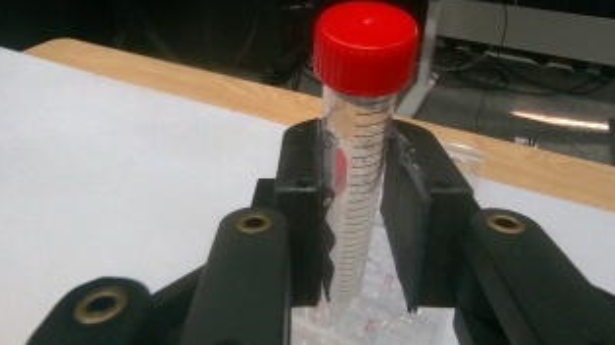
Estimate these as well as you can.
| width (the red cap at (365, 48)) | 17 millimetres |
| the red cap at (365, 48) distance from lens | 66 millimetres |
